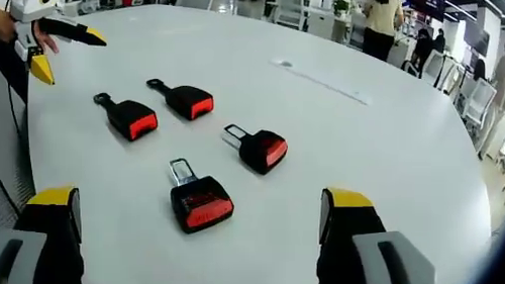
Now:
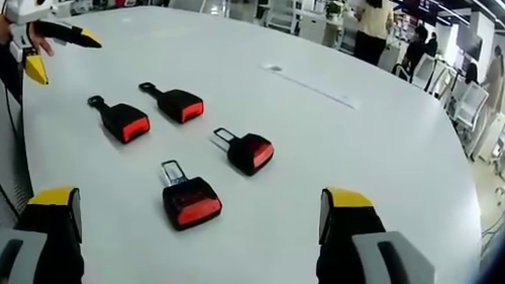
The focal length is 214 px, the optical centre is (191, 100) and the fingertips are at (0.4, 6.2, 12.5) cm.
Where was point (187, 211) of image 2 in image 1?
[197, 213]
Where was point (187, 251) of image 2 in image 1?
[196, 253]
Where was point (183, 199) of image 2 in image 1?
[192, 200]
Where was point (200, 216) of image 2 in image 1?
[211, 218]
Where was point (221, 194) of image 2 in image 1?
[233, 194]
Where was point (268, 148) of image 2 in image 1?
[281, 145]
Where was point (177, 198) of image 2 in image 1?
[186, 199]
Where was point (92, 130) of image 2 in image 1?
[98, 128]
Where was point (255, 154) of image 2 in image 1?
[268, 151]
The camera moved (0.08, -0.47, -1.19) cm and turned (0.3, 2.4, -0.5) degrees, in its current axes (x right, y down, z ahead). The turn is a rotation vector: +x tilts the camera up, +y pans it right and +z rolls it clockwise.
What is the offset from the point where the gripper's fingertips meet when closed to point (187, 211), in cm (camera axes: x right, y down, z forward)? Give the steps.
Match in image 1: (197, 213)
Lens distortion: too large to triangulate
Depth: about 18.9 cm
Right of the camera: about -0.3 cm
Down from the camera: about 10.8 cm
From the fingertips = (right, down, depth) - fingertips = (-0.3, 10.8, 18.9) - (0.4, 6.2, 12.5) = (-0.7, 4.6, 6.4) cm
If I closed now, would that point be between the fingertips? no
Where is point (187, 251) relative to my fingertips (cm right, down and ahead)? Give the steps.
Match in image 1: (196, 253)
Lens distortion: too large to triangulate
Depth: about 17.0 cm
Right of the camera: about -0.4 cm
Down from the camera: about 14.5 cm
From the fingertips = (right, down, depth) - fingertips = (-0.4, 14.5, 17.0) - (0.4, 6.2, 12.5) = (-0.8, 8.3, 4.5) cm
If I closed now, would that point be between the fingertips? no
